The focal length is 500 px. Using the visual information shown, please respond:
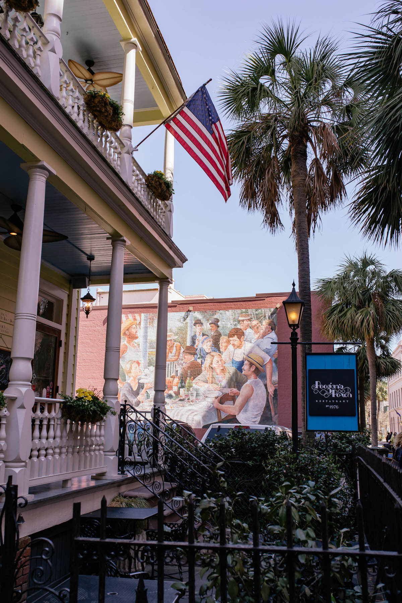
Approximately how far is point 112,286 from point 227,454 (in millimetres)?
4742

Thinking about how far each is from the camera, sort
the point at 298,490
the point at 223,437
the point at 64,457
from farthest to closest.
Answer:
1. the point at 223,437
2. the point at 64,457
3. the point at 298,490

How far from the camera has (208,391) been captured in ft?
79.3

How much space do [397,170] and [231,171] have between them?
5.00 metres

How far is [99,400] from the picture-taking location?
24.0ft

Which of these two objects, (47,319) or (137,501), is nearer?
(137,501)

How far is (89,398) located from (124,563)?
2.21 metres

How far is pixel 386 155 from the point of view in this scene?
7410 millimetres

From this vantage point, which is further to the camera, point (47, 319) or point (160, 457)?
point (47, 319)

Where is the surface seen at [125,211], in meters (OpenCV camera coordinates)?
(-1.35, -1.61, 8.90)

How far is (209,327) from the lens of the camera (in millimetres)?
24906

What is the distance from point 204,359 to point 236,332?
6.71ft

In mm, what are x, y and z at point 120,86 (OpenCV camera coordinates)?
(-1982, -5300, 12312)

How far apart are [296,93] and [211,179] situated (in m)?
3.83

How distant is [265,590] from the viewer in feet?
8.68

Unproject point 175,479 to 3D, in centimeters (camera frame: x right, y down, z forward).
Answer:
(-44, 306, 859)

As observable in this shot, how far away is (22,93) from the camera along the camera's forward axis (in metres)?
5.66

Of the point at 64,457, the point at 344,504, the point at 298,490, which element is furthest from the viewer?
the point at 344,504

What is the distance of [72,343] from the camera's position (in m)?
12.6

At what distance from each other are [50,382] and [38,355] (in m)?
0.88

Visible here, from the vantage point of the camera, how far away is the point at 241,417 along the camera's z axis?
23.2 metres

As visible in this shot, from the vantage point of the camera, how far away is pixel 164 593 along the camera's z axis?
12.6 feet

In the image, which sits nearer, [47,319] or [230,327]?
[47,319]
